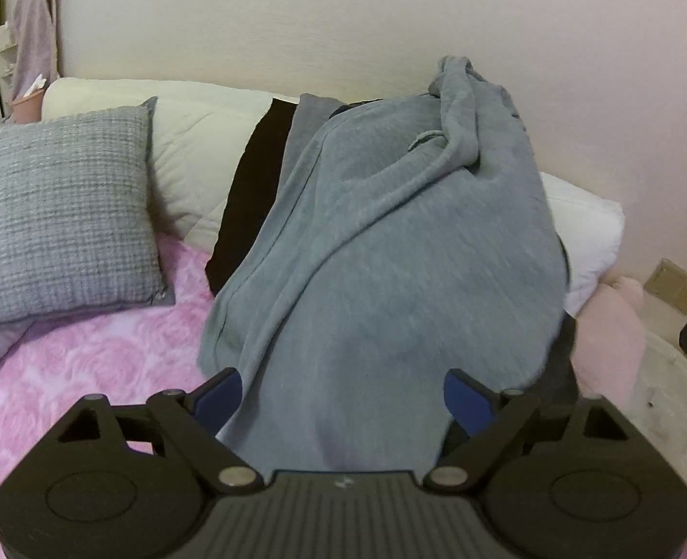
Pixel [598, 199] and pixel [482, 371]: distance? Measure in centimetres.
45.9

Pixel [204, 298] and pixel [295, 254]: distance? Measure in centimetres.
35.3

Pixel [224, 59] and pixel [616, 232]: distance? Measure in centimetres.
78.6

